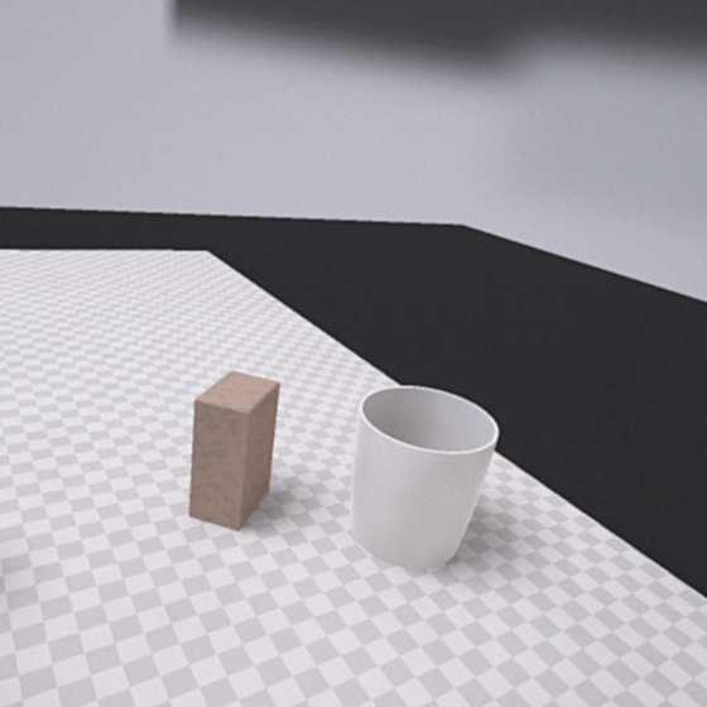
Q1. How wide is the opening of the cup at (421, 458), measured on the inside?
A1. 58 mm

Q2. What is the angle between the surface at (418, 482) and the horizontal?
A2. 88 degrees

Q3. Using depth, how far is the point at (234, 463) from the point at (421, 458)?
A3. 79 mm

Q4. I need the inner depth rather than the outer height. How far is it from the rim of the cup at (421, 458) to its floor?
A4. 58 mm

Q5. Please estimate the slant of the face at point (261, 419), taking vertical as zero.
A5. 0 degrees

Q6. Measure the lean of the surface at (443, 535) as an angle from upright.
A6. 7 degrees

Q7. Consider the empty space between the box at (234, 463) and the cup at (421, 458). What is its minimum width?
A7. 38 mm

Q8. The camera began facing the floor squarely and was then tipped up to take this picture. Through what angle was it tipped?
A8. 69 degrees

